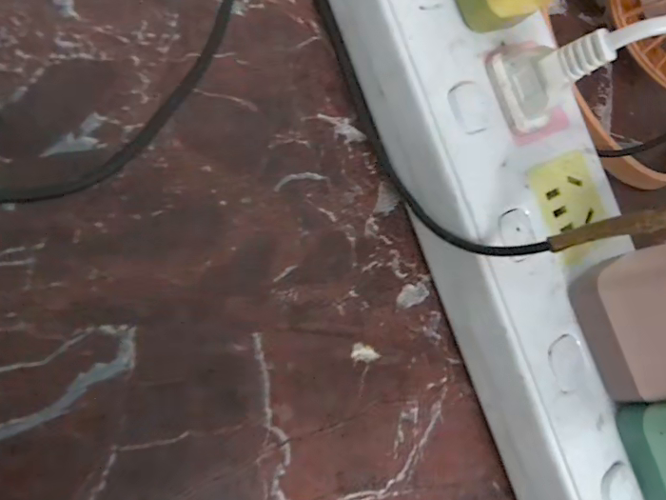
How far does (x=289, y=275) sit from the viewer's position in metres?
0.196

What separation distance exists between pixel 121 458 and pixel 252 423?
32 millimetres

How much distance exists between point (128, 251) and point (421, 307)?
92 mm

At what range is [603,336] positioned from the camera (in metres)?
0.201

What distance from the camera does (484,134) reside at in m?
0.206

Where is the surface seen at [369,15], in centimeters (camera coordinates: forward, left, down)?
(20.3, -1.2, -7.1)

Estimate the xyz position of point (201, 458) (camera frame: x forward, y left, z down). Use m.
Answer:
(0.175, 0.030, 0.047)

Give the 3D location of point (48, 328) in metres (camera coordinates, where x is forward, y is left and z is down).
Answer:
(0.164, 0.062, 0.015)

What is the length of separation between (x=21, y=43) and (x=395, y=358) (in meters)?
0.131

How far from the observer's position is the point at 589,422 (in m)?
0.203

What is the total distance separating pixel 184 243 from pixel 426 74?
8.6cm

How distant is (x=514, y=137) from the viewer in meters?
0.214

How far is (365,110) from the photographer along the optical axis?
0.215 meters

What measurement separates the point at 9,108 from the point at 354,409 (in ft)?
0.382

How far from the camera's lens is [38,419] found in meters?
0.160

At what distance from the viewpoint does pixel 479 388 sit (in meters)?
0.215

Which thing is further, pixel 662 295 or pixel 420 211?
pixel 420 211

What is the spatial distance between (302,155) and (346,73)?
0.031 meters

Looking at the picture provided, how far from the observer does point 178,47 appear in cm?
19.2

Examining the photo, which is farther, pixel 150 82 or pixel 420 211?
pixel 420 211

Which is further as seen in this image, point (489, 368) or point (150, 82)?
point (489, 368)
